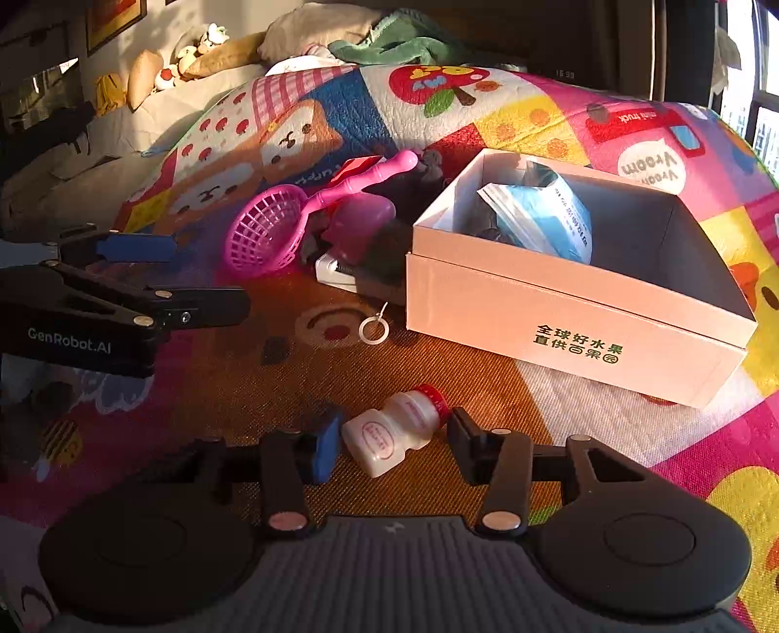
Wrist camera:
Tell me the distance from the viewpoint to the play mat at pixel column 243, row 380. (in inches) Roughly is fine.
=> approx. 8 inches
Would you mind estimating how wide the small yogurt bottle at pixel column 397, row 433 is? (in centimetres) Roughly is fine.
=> approx. 2 centimetres
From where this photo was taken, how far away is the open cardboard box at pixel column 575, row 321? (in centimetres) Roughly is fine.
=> approx. 17 centimetres
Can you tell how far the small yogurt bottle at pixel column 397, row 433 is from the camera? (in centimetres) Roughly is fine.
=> approx. 14 centimetres
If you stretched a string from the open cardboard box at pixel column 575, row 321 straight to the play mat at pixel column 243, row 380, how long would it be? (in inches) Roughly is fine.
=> approx. 7 inches
